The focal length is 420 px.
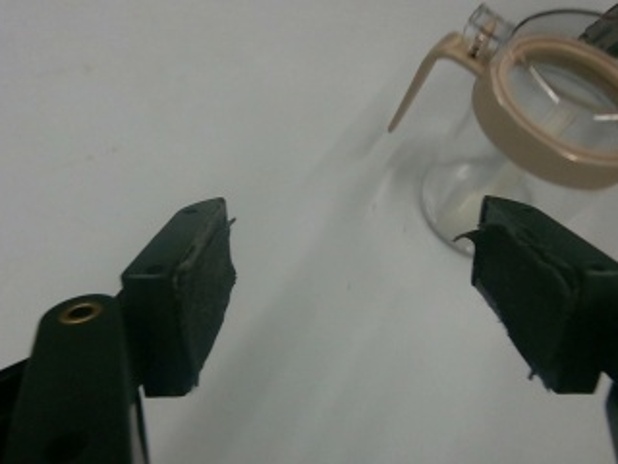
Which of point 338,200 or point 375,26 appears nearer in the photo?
point 338,200

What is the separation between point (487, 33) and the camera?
0.612 ft

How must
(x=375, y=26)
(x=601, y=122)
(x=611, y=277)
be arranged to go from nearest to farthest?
(x=611, y=277) < (x=601, y=122) < (x=375, y=26)

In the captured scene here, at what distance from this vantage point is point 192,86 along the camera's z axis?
281 millimetres

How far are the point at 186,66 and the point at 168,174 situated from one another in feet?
0.30

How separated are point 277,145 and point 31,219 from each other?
0.14 meters

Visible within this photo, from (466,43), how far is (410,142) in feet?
0.30

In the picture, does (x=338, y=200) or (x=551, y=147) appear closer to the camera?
(x=551, y=147)

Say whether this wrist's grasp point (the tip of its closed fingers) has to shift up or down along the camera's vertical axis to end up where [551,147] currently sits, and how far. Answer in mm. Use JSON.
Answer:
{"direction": "up", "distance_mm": 36}

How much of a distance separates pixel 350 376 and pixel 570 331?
0.473 feet

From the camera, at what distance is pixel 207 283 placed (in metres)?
0.09

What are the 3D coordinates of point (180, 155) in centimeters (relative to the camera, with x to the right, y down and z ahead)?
(-7.6, -4.5, 25.2)

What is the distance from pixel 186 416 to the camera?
0.18 meters

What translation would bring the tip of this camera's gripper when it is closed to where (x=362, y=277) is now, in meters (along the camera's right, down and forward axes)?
(0.016, 0.023, 0.118)

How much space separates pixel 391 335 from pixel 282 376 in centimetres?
5.9

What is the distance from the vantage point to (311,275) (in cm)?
22.5

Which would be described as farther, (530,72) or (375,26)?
(375,26)

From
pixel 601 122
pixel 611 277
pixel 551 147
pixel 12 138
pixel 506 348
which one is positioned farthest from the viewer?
pixel 12 138

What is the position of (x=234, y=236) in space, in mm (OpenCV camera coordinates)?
(-40, 3, 230)

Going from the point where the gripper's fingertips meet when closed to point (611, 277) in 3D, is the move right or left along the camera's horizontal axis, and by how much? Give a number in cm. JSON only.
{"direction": "right", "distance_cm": 3.6}

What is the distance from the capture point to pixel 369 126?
0.28 metres

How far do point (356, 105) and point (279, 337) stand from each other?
0.563ft

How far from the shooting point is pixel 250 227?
235mm

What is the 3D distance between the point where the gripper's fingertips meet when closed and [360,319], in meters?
0.12

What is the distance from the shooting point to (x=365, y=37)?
1.090 ft

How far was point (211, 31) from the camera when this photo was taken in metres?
0.31

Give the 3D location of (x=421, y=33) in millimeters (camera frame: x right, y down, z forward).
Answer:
(94, -165, 345)
